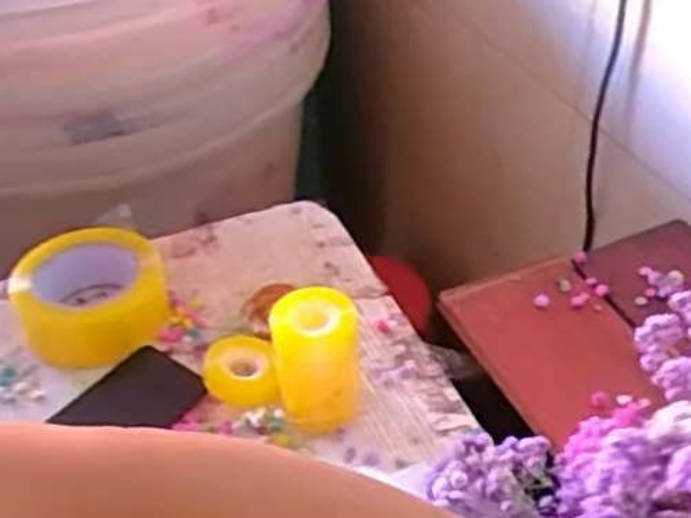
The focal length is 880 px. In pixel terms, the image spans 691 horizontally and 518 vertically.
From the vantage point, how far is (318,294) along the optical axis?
626 millimetres

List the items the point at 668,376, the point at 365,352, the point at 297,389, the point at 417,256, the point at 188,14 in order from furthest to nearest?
the point at 417,256 > the point at 188,14 > the point at 365,352 > the point at 297,389 > the point at 668,376

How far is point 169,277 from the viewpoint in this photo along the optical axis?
80.6 centimetres

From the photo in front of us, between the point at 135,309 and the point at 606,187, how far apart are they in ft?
1.760

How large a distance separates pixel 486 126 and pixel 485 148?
5.0 centimetres

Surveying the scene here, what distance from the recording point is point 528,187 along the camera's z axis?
1.513m

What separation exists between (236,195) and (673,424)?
2.414ft

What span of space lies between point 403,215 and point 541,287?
40.31 inches

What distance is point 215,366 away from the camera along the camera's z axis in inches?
26.94

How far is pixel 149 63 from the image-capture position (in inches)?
37.00

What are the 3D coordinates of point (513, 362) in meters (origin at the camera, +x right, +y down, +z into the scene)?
(0.139, 0.086, 0.733)

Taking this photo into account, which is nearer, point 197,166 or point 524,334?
point 524,334

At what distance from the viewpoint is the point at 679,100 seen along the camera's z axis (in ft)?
2.712

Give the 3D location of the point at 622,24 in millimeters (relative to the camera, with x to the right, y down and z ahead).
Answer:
(266, -226, 850)

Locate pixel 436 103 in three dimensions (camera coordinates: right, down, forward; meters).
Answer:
(0.157, -0.267, 1.516)

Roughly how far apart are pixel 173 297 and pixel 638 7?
0.506 meters

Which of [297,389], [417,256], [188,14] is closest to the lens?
[297,389]

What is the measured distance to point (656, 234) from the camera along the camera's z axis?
2.614 ft

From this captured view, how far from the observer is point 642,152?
881 mm

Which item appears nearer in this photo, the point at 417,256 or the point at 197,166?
the point at 197,166

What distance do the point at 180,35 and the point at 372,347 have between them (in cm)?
43.3

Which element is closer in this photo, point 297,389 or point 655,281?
point 297,389

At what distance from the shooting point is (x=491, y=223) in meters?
1.601
